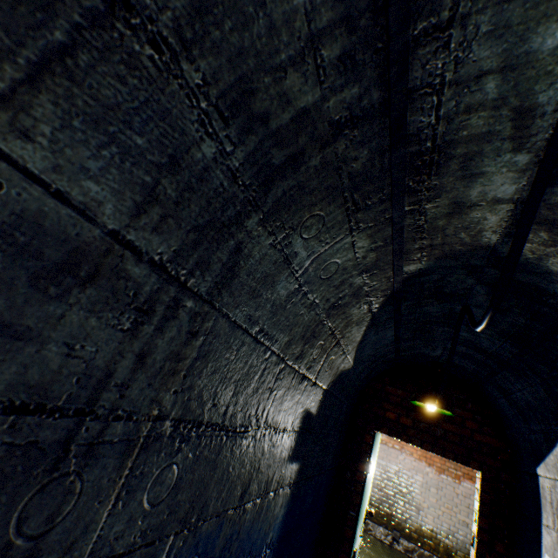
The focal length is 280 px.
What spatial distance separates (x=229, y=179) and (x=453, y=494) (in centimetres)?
873

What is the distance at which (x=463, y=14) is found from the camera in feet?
2.15

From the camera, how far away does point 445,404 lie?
2910mm

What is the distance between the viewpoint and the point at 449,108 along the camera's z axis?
2.76 feet

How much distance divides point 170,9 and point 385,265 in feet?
4.51

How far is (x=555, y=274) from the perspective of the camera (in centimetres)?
131

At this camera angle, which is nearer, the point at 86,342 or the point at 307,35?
the point at 86,342

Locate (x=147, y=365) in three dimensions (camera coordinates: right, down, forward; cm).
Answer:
(-33, 22, 71)

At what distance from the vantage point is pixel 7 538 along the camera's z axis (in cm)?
50

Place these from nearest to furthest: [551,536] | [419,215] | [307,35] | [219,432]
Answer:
[307,35]
[219,432]
[419,215]
[551,536]

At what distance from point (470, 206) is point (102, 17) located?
1312 millimetres

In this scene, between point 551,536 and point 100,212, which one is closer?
point 100,212

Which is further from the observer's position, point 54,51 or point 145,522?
point 145,522

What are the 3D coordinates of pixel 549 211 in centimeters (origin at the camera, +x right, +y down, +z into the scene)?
(104, -26, 107)

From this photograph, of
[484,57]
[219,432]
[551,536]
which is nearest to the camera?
[484,57]

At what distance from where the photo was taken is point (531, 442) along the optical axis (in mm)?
2490

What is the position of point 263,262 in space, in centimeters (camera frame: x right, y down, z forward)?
(-5, -6, 100)

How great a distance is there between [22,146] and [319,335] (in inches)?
60.4

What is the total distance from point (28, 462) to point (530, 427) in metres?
3.44

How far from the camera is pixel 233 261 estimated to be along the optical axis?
877mm

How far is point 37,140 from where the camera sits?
431 mm

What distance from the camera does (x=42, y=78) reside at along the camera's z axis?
16.3 inches

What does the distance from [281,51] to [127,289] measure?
64 cm
